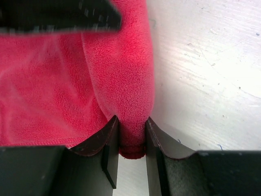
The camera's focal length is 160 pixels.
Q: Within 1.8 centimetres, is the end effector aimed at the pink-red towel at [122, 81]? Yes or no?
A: no
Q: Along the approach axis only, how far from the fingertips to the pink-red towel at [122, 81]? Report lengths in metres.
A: 0.011 metres forward.
